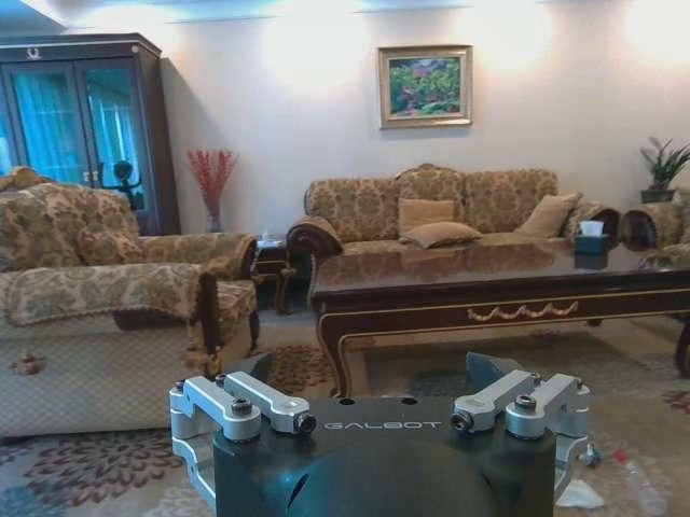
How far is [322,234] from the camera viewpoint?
9.475 ft

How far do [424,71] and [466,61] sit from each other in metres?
0.362

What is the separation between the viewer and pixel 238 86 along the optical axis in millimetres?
3568

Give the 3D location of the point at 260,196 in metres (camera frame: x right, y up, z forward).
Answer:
(-0.760, 0.594, 3.727)

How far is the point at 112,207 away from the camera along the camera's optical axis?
2156 mm

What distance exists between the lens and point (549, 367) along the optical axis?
6.583 feet

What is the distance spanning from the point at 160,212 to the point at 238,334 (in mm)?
1747

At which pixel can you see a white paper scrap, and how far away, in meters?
(582, 494), 1.193 meters

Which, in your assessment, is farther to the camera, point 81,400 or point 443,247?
point 443,247

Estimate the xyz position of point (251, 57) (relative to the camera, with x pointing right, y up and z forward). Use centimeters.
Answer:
(-79.8, 173.1, 353.3)

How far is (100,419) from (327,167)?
2.673m

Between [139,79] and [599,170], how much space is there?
390.1 centimetres

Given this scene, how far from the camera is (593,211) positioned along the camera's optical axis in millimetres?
2869

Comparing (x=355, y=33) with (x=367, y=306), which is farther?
(x=355, y=33)

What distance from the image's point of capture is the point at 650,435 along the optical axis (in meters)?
1.464

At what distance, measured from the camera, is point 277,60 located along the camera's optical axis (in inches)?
139.40

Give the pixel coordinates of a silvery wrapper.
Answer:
(590, 456)

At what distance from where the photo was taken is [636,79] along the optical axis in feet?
11.949

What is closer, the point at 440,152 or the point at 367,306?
the point at 367,306
